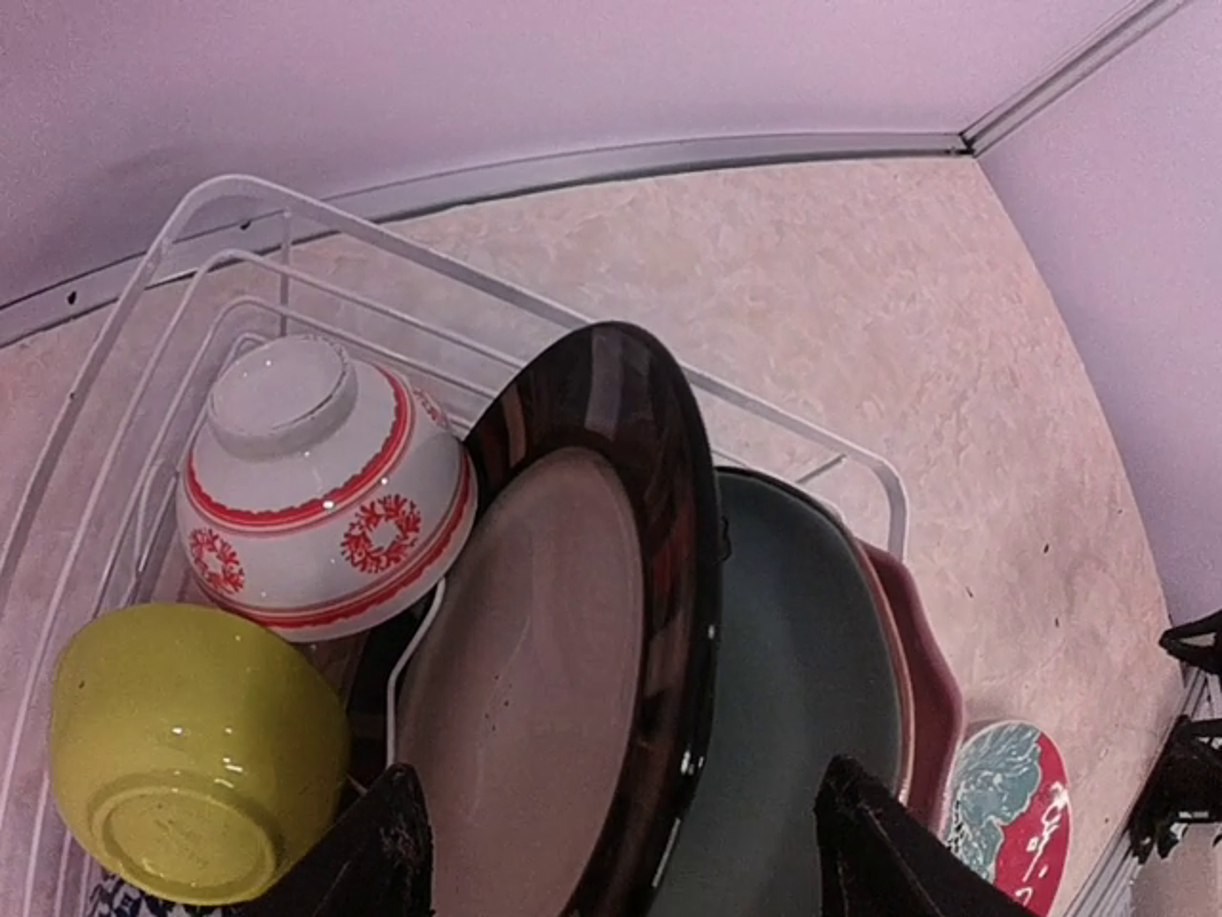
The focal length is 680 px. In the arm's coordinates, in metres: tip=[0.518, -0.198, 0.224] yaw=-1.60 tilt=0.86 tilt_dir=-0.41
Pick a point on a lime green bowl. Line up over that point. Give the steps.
Lime green bowl: at (201, 736)
Spot straight below the gripper: (621, 793)
Error right in the picture ≈ -0.082 m
Error up in the picture ≈ -0.004 m
Picture right, in the arm's axes = (cos(yaw), sin(yaw)) = (cos(-1.60), sin(-1.60)) = (-0.029, -1.000)
Picture up, in the arm's axes = (-sin(yaw), cos(yaw)) = (1.000, -0.029)
Move = error right × picture right + error up × picture up = -0.082 × (-0.029, -1.000) + (-0.004) × (1.000, -0.029) = (-0.002, 0.082) m
New position = tip + move = (0.518, -0.198) + (-0.002, 0.082) = (0.516, -0.116) m
Length of the move = √((-0.002)² + 0.082²) = 0.082 m
Lined up before the move (within 0.02 m)? 0.082 ≥ 0.02, so no
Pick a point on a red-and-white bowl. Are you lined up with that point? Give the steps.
Red-and-white bowl: at (329, 478)
Spot straight below the gripper: (621, 793)
Error right in the picture ≈ -0.048 m
Error up in the picture ≈ 0.074 m
Picture right, in the arm's axes = (cos(yaw), sin(yaw)) = (cos(-1.60), sin(-1.60)) = (-0.029, -1.000)
Picture up, in the arm's axes = (-sin(yaw), cos(yaw)) = (1.000, -0.029)
Move = error right × picture right + error up × picture up = -0.048 × (-0.029, -1.000) + 0.074 × (1.000, -0.029) = (0.075, 0.046) m
New position = tip + move = (0.518, -0.198) + (0.075, 0.046) = (0.593, -0.152) m
Length of the move = √(0.075² + 0.046²) = 0.088 m
Lined up (within 0.02 m)? 0.088 ≥ 0.02, so no
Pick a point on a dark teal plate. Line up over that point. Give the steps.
Dark teal plate: at (808, 692)
Spot straight below the gripper: (621, 793)
Error right in the picture ≈ 0.072 m
Error up in the picture ≈ 0.012 m
Picture right, in the arm's axes = (cos(yaw), sin(yaw)) = (cos(-1.60), sin(-1.60)) = (-0.029, -1.000)
Picture up, in the arm's axes = (-sin(yaw), cos(yaw)) = (1.000, -0.029)
Move = error right × picture right + error up × picture up = 0.072 × (-0.029, -1.000) + 0.012 × (1.000, -0.029) = (0.010, -0.072) m
New position = tip + move = (0.518, -0.198) + (0.010, -0.072) = (0.528, -0.270) m
Length of the move = √(0.010² + (-0.072)²) = 0.073 m
Lined up before the move (within 0.02 m)? 0.073 ≥ 0.02, so no
